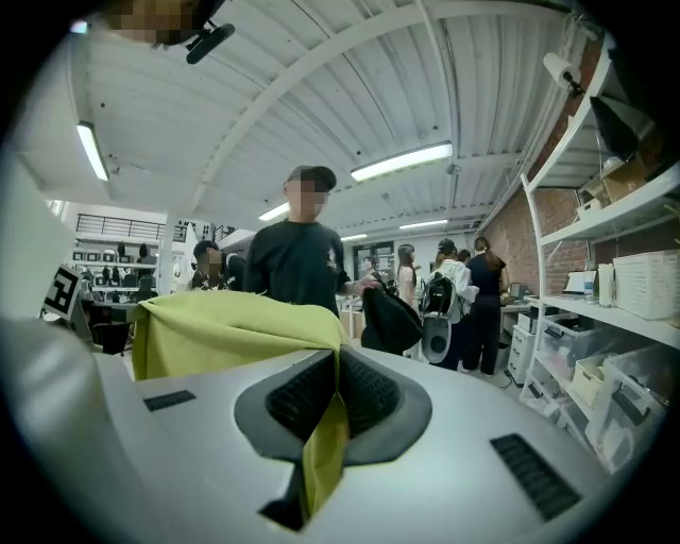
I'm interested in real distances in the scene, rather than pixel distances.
Any idea how far pixel 383,142 is from pixel 454,352? Round it. That's roughly 257 cm.
So how far away from us is pixel 420,143 in this picture? Round it. I'd estimate 165 cm.
Tell me the distance from the viewpoint to pixel 383,142. Round it. 171 cm or so.
If I'm looking through this camera, how far away is pixel 268,135? Round it. Estimated at 152 cm.
Estimate the camera's range to pixel 402,196. Round it. Approximately 310 cm.
What distance separates pixel 358,124 from the camera? Round it. 146 cm, roughly.
How far apart are pixel 268,135 and pixel 402,196 in real space, point to point? Round it. My estimate is 270 cm.
